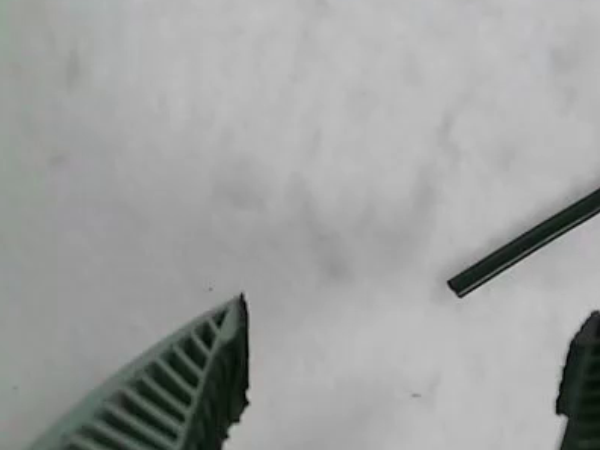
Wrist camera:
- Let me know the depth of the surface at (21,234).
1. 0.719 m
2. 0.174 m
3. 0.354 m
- 2.
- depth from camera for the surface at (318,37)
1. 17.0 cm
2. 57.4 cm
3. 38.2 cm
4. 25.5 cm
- 1.
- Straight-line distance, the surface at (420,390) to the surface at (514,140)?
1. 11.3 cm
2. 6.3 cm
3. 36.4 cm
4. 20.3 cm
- 2.
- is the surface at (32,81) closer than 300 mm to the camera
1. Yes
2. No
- 1.
